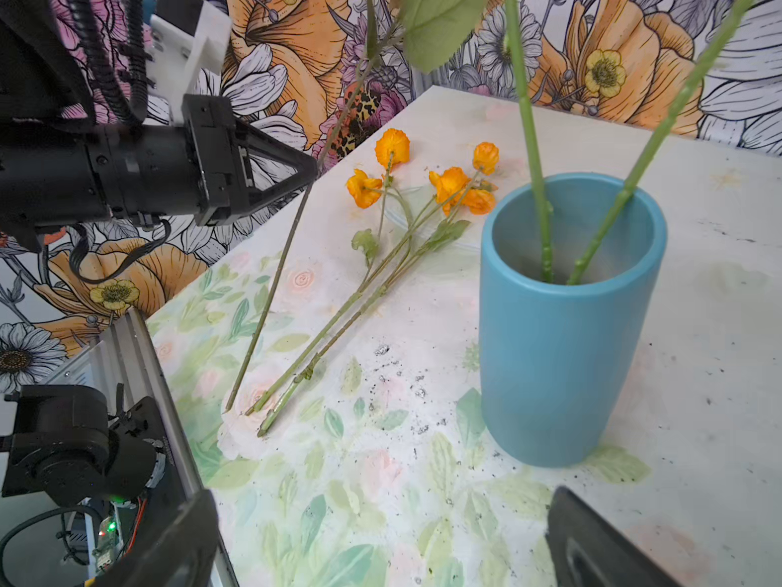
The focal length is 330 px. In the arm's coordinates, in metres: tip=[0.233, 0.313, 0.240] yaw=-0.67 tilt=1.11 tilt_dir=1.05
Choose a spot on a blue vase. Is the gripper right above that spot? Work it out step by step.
Blue vase: at (558, 334)
Where the gripper would land: (461, 548)
Offset right in the image ≈ 0.071 m
Offset up in the image ≈ 0.064 m
Image right, in the arm's axes = (cos(yaw), sin(yaw)) = (cos(-0.67), sin(-0.67)) = (0.784, -0.621)
Image up, in the arm's axes = (-sin(yaw), cos(yaw)) = (0.621, 0.784)
Move = offset right · image right + offset up · image up = 0.071 · (0.784, -0.621) + 0.064 · (0.621, 0.784) = (0.095, 0.006) m
Target = tip + move = (0.233, 0.313) + (0.095, 0.006) = (0.328, 0.319) m
Length of the move = √(0.095² + 0.006²) = 0.095 m
Lined up (within 0.02 m)? 0.095 ≥ 0.02, so no
